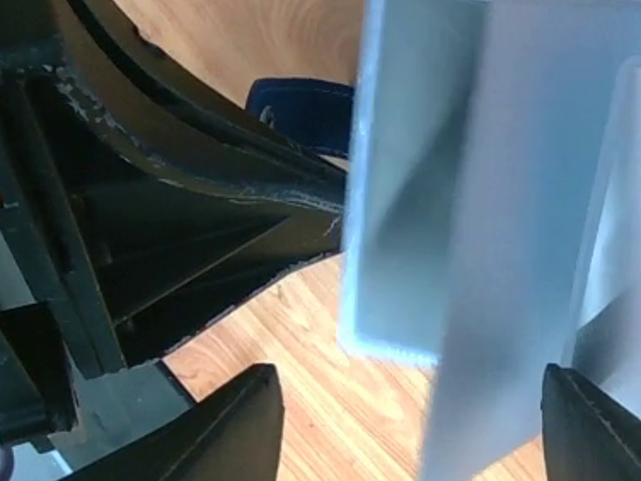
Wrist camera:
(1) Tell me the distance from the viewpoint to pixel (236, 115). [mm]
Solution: 173 mm
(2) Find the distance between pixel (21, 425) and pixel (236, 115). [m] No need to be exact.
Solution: 0.08 m
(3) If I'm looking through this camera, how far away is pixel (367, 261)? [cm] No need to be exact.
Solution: 19 cm
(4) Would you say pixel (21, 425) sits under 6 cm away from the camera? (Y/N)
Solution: N
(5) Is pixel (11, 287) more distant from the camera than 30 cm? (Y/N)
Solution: N
